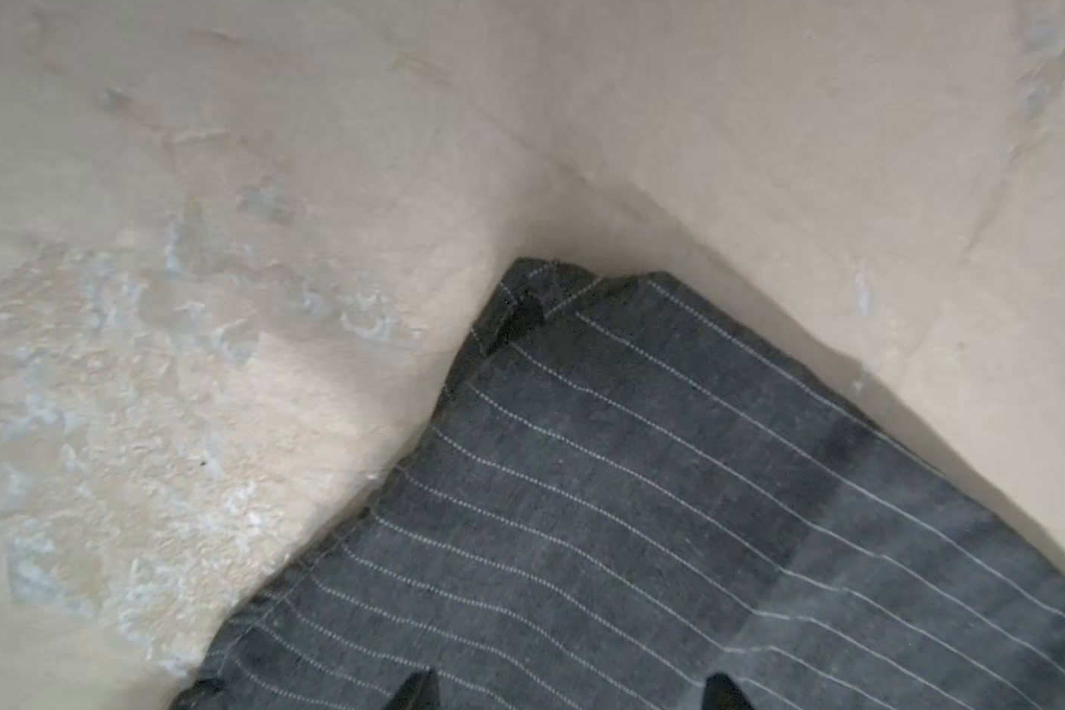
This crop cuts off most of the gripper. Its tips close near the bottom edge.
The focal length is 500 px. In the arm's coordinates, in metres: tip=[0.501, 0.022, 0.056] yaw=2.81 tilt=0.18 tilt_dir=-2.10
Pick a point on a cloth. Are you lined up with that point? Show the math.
Cloth: at (644, 516)
Going straight down, the gripper lands at: (560, 578)
Offset right in the image ≈ 0.022 m
Offset up in the image ≈ 0.017 m
Image right, in the arm's axes = (cos(yaw), sin(yaw)) = (cos(2.81), sin(2.81)) = (-0.946, 0.326)
Image up, in the arm's axes = (-sin(yaw), cos(yaw)) = (-0.326, -0.946)
Move = offset right × image right + offset up × image up = 0.022 × (-0.946, 0.326) + 0.017 × (-0.326, -0.946) = (-0.026, -0.009) m
New position = tip + move = (0.501, 0.022) + (-0.026, -0.009) = (0.475, 0.013) m
Length of the move = √((-0.026)² + (-0.009)²) = 0.028 m
Lined up (within 0.02 m)? 0.028 ≥ 0.02, so no
